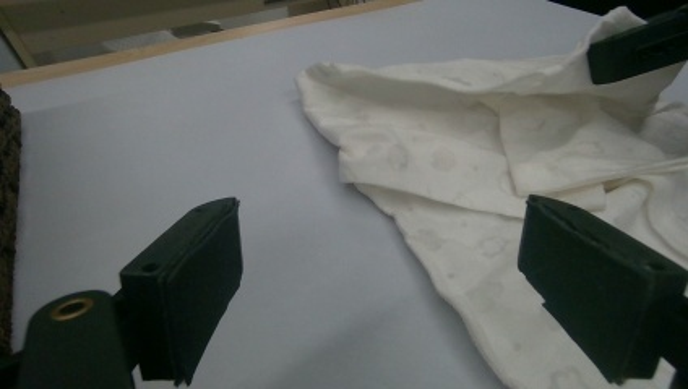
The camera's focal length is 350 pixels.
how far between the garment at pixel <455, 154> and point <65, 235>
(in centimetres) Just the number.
21.0
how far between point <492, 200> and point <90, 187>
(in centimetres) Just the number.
22.6
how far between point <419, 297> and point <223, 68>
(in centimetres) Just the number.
26.8
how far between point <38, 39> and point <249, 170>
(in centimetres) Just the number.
129.5
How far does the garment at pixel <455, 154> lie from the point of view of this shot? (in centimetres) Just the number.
20.2
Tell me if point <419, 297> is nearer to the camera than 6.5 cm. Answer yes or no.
no
